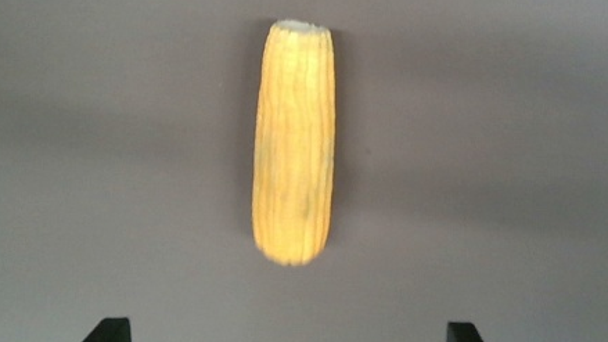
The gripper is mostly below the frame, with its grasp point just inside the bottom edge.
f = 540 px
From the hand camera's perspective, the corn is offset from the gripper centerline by 40 millimetres up.
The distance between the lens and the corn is 313 millimetres.
